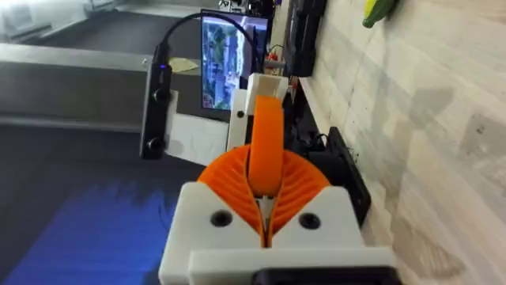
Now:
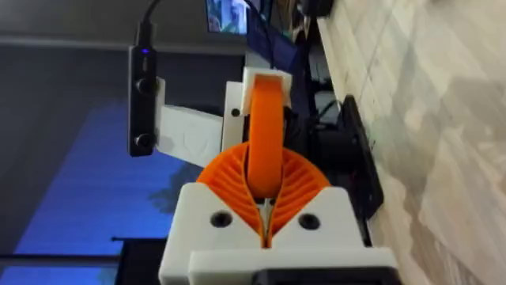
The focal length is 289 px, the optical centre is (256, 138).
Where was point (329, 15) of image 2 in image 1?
[311, 74]
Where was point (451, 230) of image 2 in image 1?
[429, 189]
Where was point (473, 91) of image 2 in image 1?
[425, 74]
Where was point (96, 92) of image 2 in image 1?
[82, 167]
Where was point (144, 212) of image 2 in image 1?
out of view
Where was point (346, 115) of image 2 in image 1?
[331, 142]
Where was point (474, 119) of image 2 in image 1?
[430, 93]
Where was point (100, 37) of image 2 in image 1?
[96, 117]
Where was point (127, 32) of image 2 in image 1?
[122, 113]
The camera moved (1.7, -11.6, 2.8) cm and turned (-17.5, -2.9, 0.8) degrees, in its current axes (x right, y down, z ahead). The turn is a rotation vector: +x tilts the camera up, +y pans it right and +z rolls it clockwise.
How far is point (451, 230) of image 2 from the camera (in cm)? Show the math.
In image 1: (429, 189)
Lens distortion: small
Without the rotation = (429, 189) rotated by (17.5, 2.9, -0.8) degrees = (449, 98)
Parallax in y = 98 - 230 = -132 px
Pixels from centre = 98 - 138 = -40 px
Depth = (focal length * move down - pixels from centre * move ahead) / parallax = (289 * (-11.6) - (-40) * 2.8) / (-132) = (-3352.4 - (-112)) / (-132) = -3240.4 / (-132) = 24.5 cm
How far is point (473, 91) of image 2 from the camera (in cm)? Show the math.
In image 1: (425, 74)
Lens distortion: small
Without the rotation = (425, 74) rotated by (17.5, 2.9, -0.8) degrees = (468, -36)
Parallax in y = -36 - 91 = -127 px
Pixels from centre = -36 - 138 = -174 px
Depth = (focal length * move down - pixels from centre * move ahead) / parallax = (289 * (-11.6) - (-174) * 2.8) / (-127) = (-3352.4 - (-487.2)) / (-127) = -2865.2 / (-127) = 22.6 cm
